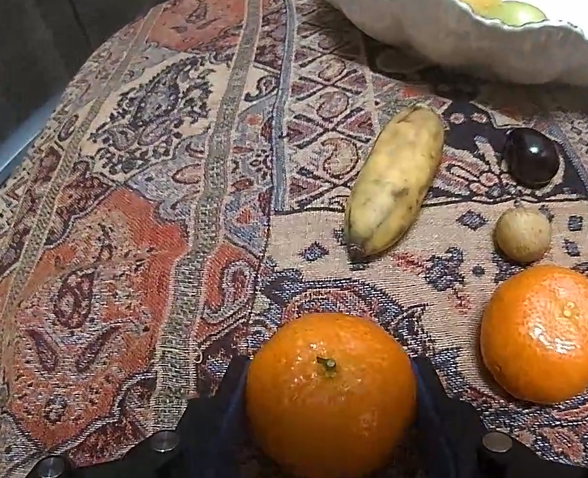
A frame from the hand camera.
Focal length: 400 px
Prompt: Is the surface at 166,213 nearer the camera than the small tan fruit located at 523,234 is?
Response: no

Prompt: Find the distance between the green fruit located at 521,12 and the camera. [mm]
Response: The distance between the lens and the green fruit located at 521,12 is 186 mm.

Prompt: How far off is the banana located at 395,180 from whoever took this picture in mm?
Response: From the viewpoint of this photo, the banana located at 395,180 is 149 mm away.

Prompt: Which is at a greater distance from the camera, the patterned cloth located at 107,245 or the orange located at 330,394?
Response: In this photo, of the patterned cloth located at 107,245 and the orange located at 330,394, the more distant one is the patterned cloth.

Prompt: Report the depth value at the white scalloped bowl located at 525,49. [mm]
Response: The camera sees the white scalloped bowl located at 525,49 at a depth of 161 mm.

Prompt: Checking: how far is the surface at 314,95 from my camera right now in mm?
Response: The camera is separated from the surface at 314,95 by 224 mm.

Prompt: Depth comparison between the surface at 185,232 and the surface at 49,172: which is farther?
Response: Between the surface at 185,232 and the surface at 49,172, the object deeper in the scene is the surface at 49,172.

Prompt: Could you estimate how far the surface at 152,16 is from the camera in mm?
Response: Relative to the camera, the surface at 152,16 sits at a depth of 350 mm.

